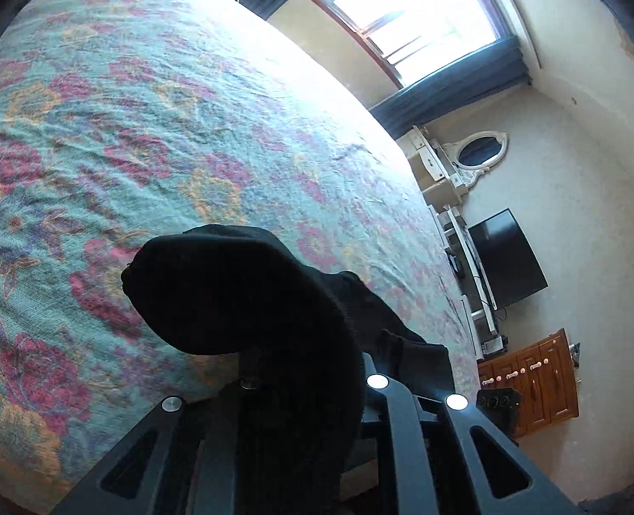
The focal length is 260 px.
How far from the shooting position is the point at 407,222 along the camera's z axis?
85.0 centimetres

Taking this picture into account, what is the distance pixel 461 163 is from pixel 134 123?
127.63 inches

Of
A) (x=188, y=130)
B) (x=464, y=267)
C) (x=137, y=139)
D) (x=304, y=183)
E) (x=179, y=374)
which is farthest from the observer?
(x=464, y=267)

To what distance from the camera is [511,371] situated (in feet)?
4.219

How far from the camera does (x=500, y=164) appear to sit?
7.361 ft

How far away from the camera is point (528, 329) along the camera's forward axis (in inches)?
62.14

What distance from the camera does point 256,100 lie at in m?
0.430

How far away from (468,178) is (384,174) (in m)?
2.200

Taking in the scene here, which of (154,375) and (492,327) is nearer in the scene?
(154,375)

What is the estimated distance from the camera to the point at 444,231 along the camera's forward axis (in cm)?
221.5

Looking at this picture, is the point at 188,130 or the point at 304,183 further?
the point at 304,183

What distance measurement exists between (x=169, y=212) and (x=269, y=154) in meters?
0.212

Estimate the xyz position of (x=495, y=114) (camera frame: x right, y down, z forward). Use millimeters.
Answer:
(2332, -1896, 2418)

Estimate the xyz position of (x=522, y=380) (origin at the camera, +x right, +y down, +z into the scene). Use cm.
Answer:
(139.3, 81.0, 119.3)

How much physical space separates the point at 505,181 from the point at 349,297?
9.227 ft

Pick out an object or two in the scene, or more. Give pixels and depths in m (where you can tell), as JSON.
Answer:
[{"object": "pants", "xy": [228, 288]}, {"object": "bedspread", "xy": [143, 132], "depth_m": 0.211}, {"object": "black TV", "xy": [504, 259], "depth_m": 1.764}, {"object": "wooden cabinet", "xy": [533, 382]}, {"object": "bright window", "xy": [419, 26]}]

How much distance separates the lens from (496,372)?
4.477 feet

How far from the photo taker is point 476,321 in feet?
5.753
